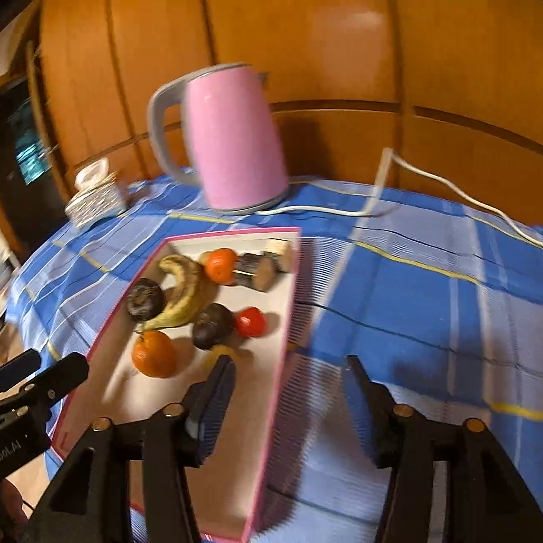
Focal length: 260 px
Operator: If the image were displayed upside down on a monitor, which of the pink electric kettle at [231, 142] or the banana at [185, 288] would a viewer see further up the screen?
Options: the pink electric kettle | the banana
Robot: the banana
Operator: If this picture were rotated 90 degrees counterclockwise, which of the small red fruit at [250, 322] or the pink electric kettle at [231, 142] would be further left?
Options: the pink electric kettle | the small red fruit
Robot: the pink electric kettle
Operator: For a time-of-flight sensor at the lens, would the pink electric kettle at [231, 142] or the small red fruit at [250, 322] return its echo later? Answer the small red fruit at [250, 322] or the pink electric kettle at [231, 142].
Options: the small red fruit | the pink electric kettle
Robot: the pink electric kettle
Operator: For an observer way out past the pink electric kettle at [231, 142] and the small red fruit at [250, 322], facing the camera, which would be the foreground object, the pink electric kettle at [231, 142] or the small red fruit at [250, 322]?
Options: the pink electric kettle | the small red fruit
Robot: the pink electric kettle
